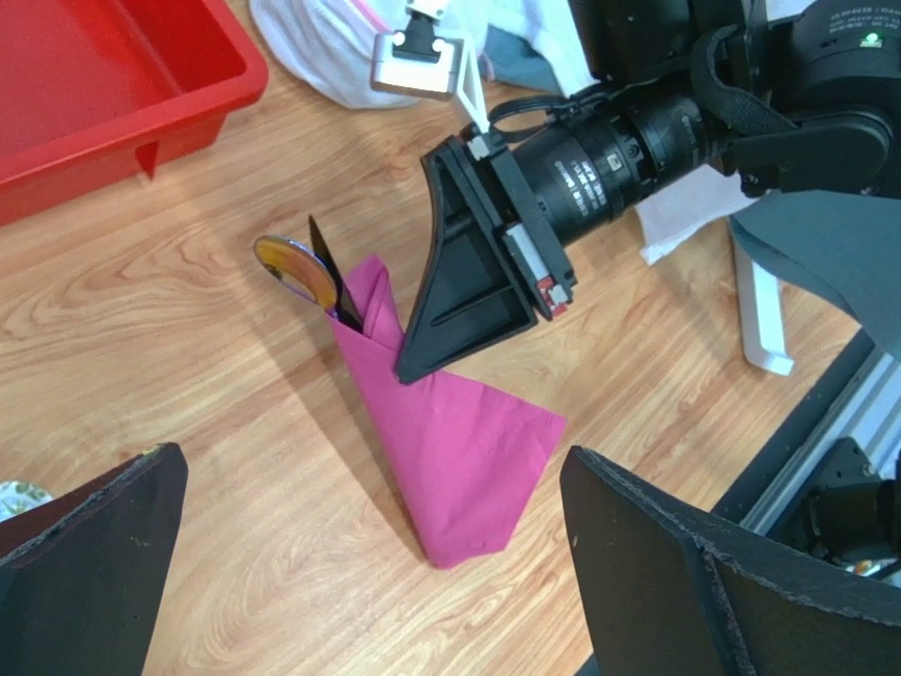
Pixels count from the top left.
Measured along the approach axis, the fingertips are short of the magenta-pink paper napkin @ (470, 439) by 14.0cm.
Horizontally, the magenta-pink paper napkin is offset from the gripper to the right.
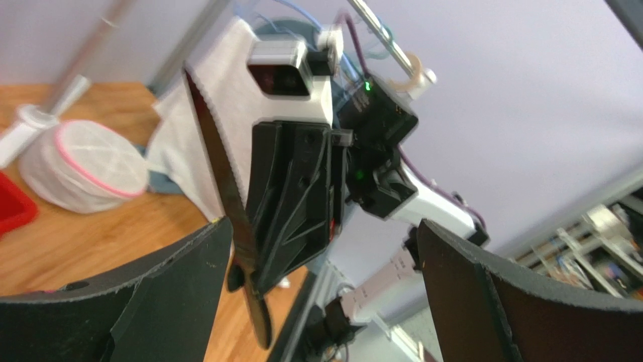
Measured along the approach axis, the fingertips are short of the serrated knife blade by 2.6cm.
Horizontally, the serrated knife blade is offset from the gripper to the left.
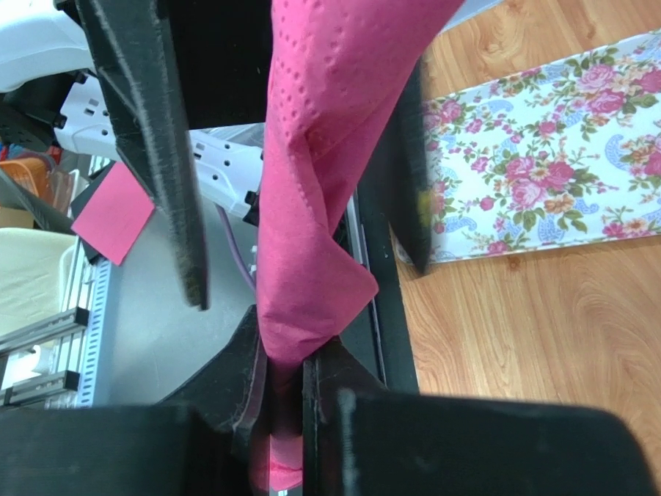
Measured along the approach axis, the fingertips are short of the floral-print tray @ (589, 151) by 29.1cm.
Horizontally, the floral-print tray is offset from the gripper to the right.
